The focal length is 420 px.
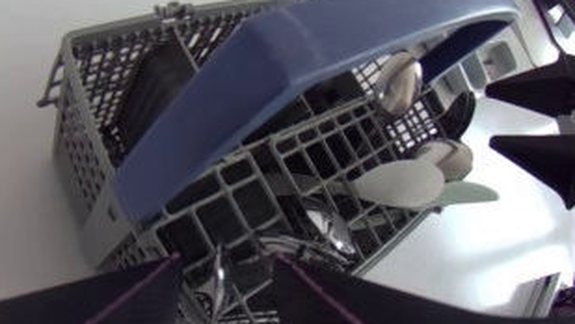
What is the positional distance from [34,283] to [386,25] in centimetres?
22.6

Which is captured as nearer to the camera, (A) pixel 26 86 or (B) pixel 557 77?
(A) pixel 26 86

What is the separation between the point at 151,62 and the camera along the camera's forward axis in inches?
7.51

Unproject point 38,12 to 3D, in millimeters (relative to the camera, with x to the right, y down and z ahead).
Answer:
(-187, -116, 267)

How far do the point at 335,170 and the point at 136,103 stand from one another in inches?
4.21

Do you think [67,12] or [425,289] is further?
[425,289]

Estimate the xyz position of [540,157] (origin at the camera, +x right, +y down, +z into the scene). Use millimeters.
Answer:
(178, -3, 258)

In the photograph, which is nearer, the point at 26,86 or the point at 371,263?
the point at 371,263

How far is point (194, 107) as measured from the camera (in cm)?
9.5

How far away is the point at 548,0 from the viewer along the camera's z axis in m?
1.266

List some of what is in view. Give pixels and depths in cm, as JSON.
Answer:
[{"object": "blue handle", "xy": [294, 69], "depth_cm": 7.8}]

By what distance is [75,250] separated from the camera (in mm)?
226

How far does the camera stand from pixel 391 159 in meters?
0.224

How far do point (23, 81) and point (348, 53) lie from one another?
251 millimetres

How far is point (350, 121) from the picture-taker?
0.213 m

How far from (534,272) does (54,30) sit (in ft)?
2.117

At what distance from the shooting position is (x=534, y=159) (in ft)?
0.855

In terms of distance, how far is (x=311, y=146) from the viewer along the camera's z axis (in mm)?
195
